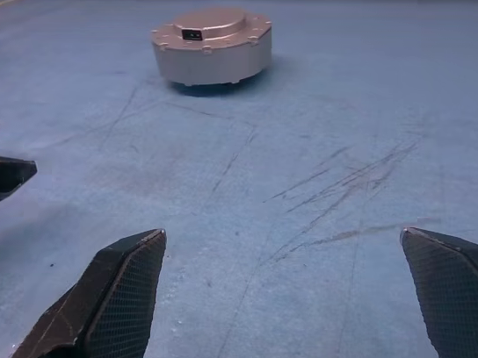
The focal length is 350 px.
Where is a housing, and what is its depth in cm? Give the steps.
Pixel: (211, 58)
Edge pixels: (154, 48), (271, 43)
Size in the image = sqrt((271 - 154)^2 + (48 - 43)^2) = 117 px
Physical size ≈ 9.1 cm
Depth = focal length * physical size / size in the image = 350 * 9.1 / 117 = 27.2 cm
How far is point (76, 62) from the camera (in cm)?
34.7
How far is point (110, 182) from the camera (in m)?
0.20
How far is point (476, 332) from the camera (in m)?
0.07
